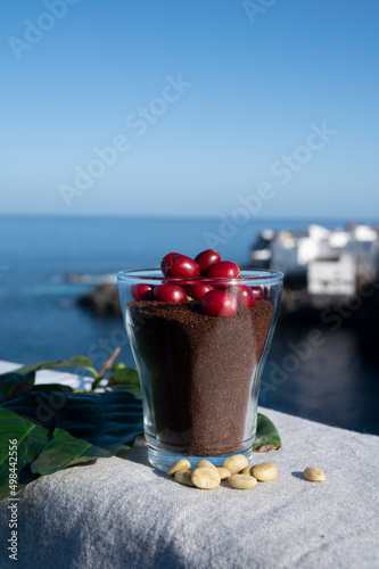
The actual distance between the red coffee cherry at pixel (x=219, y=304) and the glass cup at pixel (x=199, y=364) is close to 0.027m.
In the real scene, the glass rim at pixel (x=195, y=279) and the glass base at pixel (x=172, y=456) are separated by 0.077m, point to point.
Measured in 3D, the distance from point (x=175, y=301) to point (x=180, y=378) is 0.033m.
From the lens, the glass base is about 0.349m away.
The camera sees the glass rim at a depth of 0.336m.
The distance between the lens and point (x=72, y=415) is 0.377m.
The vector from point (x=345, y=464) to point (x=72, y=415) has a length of 0.124m.
